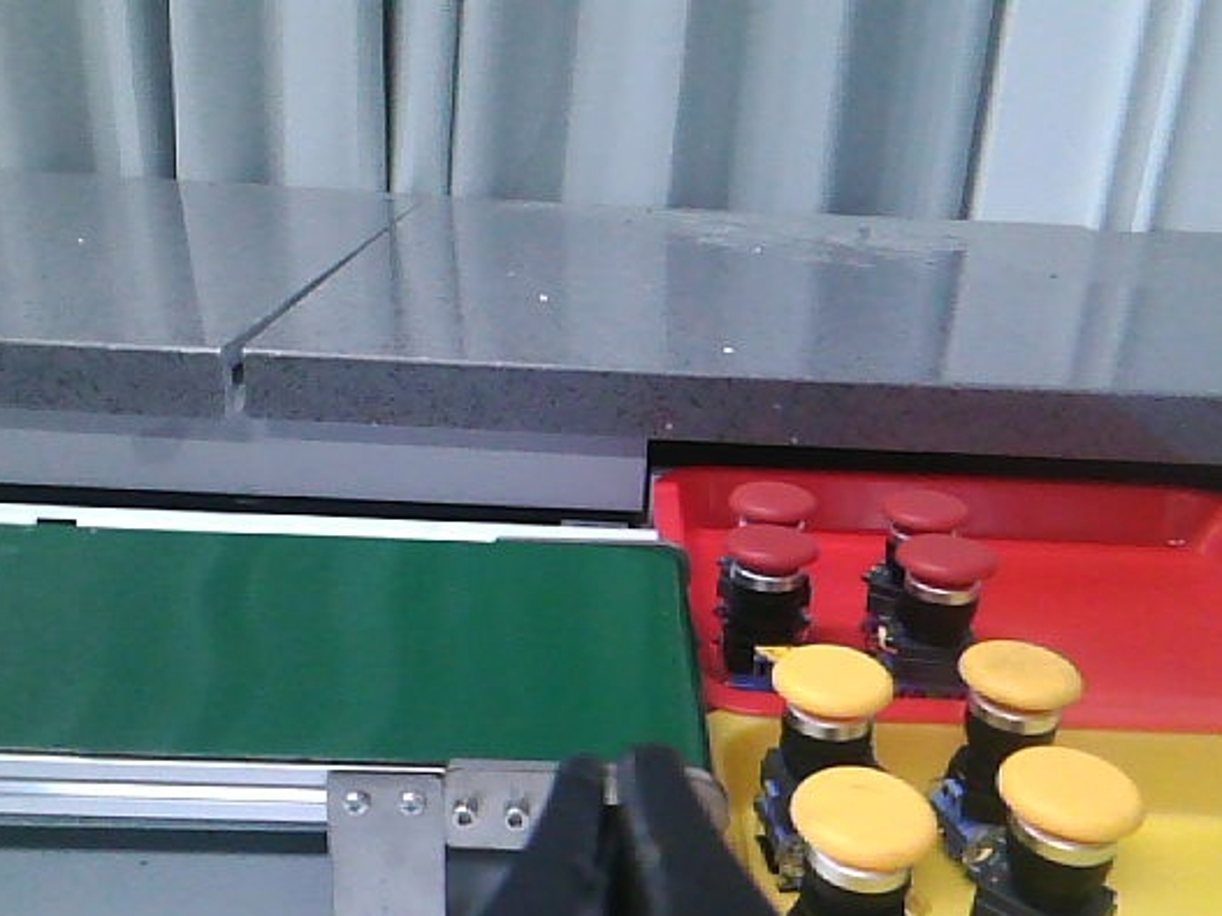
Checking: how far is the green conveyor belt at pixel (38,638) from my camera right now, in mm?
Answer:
~379 mm
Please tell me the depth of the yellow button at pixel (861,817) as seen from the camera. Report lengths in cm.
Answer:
~30.3 cm
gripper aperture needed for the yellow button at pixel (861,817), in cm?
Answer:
~3.6 cm
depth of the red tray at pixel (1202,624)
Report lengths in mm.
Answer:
~565 mm
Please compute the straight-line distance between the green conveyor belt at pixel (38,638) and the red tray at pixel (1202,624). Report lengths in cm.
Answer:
~51.4 cm
